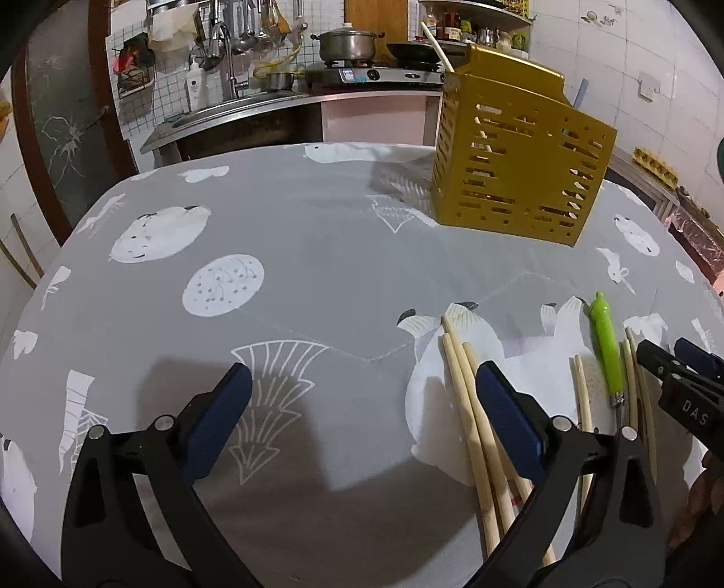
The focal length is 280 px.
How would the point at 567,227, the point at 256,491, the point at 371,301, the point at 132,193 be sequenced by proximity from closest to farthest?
the point at 256,491 → the point at 371,301 → the point at 567,227 → the point at 132,193

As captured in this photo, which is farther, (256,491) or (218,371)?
(218,371)

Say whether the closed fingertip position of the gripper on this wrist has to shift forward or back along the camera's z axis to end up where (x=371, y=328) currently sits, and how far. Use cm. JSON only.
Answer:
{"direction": "forward", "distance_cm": 2.5}

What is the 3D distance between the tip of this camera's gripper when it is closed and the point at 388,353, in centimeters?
2.0

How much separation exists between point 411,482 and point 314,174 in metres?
0.28

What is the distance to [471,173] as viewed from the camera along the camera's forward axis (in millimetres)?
193

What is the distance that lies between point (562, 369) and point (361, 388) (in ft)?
0.40

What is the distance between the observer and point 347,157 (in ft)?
1.03

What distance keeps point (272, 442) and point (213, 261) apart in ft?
0.46

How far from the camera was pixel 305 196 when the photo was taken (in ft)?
0.83

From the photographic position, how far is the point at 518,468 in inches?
2.53

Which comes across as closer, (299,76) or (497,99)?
(497,99)

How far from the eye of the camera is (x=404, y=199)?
0.822 ft

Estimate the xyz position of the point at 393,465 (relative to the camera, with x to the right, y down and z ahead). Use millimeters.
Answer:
(14, 77, 104)

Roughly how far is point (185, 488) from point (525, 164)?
26.0cm

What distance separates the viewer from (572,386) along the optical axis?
0.12 meters

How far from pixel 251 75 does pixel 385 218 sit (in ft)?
4.26

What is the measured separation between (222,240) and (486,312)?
0.675 ft

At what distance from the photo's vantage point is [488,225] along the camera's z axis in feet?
0.73

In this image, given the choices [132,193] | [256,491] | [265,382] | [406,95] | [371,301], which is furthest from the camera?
[406,95]

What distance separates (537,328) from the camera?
0.15m

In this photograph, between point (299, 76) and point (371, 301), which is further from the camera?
point (299, 76)

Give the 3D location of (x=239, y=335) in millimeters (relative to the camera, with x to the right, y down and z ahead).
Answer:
(-70, 27, 148)

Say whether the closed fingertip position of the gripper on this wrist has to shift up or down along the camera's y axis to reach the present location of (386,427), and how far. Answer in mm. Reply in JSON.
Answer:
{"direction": "down", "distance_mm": 29}

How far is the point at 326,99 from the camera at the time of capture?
78.8 cm

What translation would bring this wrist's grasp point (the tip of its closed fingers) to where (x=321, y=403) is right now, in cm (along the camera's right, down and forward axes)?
(-1.9, 2.0, -0.6)

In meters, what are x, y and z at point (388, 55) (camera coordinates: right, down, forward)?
(0.144, -1.285, 1.142)
